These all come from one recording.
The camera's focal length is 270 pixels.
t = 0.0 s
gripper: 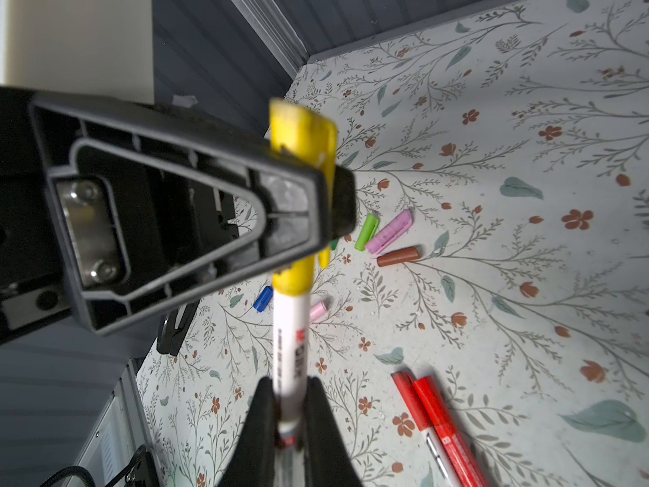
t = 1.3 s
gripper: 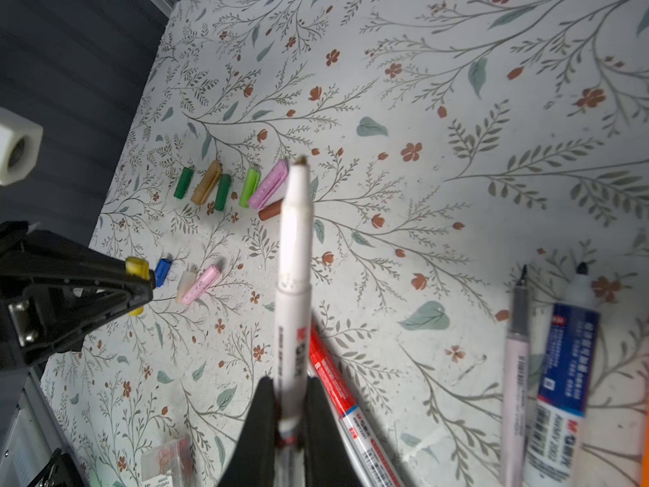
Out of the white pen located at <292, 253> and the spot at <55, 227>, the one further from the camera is the spot at <55, 227>.
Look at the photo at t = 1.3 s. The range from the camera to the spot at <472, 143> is 0.220m.
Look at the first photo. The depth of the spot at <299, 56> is 0.618m.
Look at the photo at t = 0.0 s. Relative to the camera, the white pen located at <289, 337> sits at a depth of 0.072m.
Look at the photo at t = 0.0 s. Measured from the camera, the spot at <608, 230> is 0.219m away.
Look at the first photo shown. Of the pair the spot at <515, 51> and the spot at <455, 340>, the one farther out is the spot at <515, 51>.
